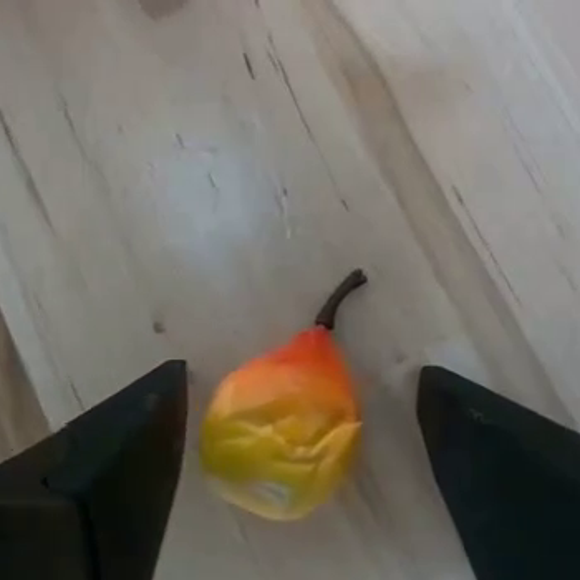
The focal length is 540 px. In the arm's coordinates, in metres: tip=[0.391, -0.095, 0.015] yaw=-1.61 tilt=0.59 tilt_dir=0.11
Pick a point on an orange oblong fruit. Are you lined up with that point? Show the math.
Orange oblong fruit: pixel (279, 431)
Spot straight below the gripper: (305, 396)
Gap right in the image ≈ -0.004 m
Gap up in the image ≈ -0.007 m
Image right, in the arm's axes = (cos(yaw), sin(yaw)) = (cos(-1.61), sin(-1.61)) = (-0.039, -0.999)
Image up, in the arm's axes = (-sin(yaw), cos(yaw)) = (0.999, -0.039)
Move = gap right × image right + gap up × image up = -0.004 × (-0.039, -0.999) + (-0.007) × (0.999, -0.039) = (-0.007, 0.004) m
New position = tip + move = (0.391, -0.095) + (-0.007, 0.004) = (0.384, -0.091) m
Distance to move = √((-0.007)² + 0.004²) = 0.008 m
Lined up (within 0.02 m)? 0.008 < 0.02, so yes
